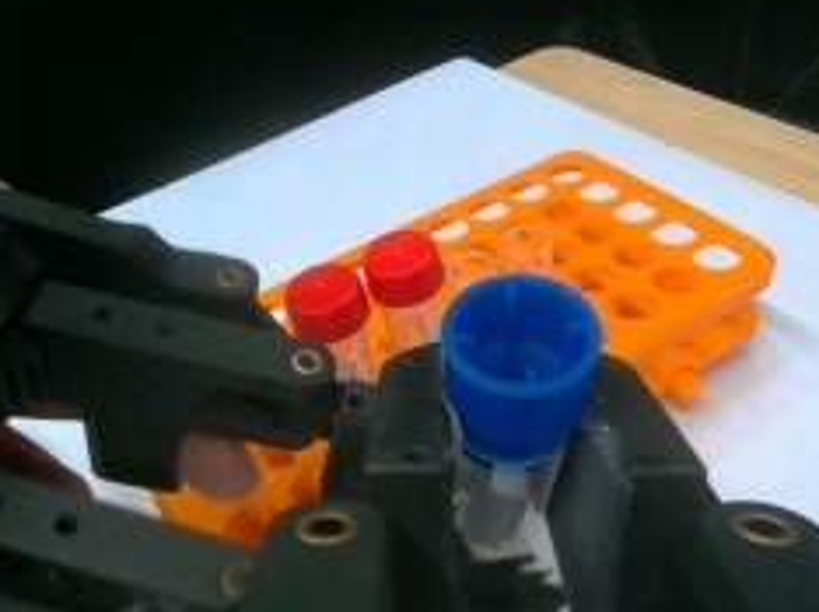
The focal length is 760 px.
If the camera's far clipping plane were pulled steadily inward, which of the blue-capped tube or the red cap at column 404, row 264 would get clipped first?
the red cap
If the two objects were actually the same size, which would look bigger in the image, the blue-capped tube or the red cap at column 404, row 264?
the blue-capped tube
